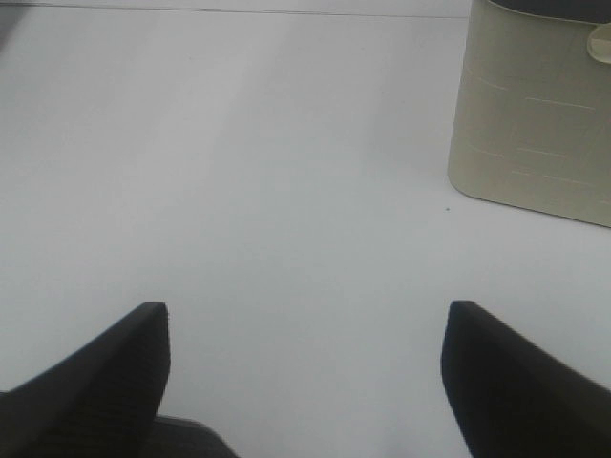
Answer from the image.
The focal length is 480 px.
Figure out the three-component gripper-frame offset to the beige bin at (x=535, y=114).
A) 0.17m right, 0.01m up, 0.25m forward B) 0.17m left, 0.01m up, 0.25m forward
=> A
